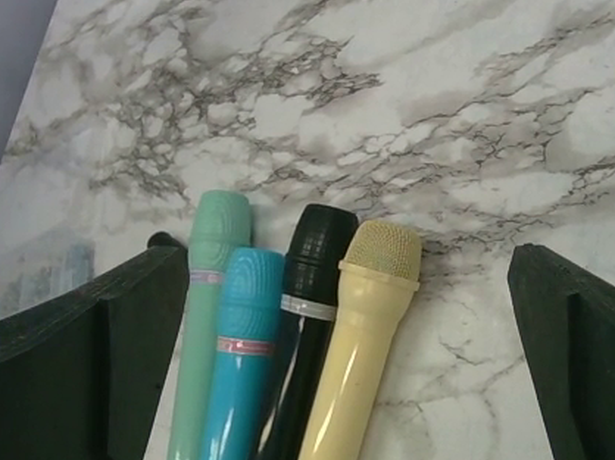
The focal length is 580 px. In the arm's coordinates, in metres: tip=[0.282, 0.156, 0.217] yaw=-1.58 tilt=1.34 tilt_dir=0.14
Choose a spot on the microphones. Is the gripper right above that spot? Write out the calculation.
Microphones: pixel (345, 388)
Going straight down, the gripper lands at: (556, 355)
Error right in the image ≈ -0.112 m
Error up in the image ≈ -0.014 m
Image right, in the arm's axes = (cos(yaw), sin(yaw)) = (cos(-1.58), sin(-1.58)) = (-0.009, -1.000)
Image up, in the arm's axes = (-sin(yaw), cos(yaw)) = (1.000, -0.009)
Move = error right * image right + error up * image up = -0.112 * (-0.009, -1.000) + (-0.014) * (1.000, -0.009) = (-0.013, 0.112) m
Goal = tip + move = (0.282, 0.156) + (-0.013, 0.112) = (0.269, 0.268) m
Distance to move = sqrt((-0.013)^2 + 0.112^2) = 0.113 m
Lined up (within 0.02 m)? 0.113 >= 0.02, so no
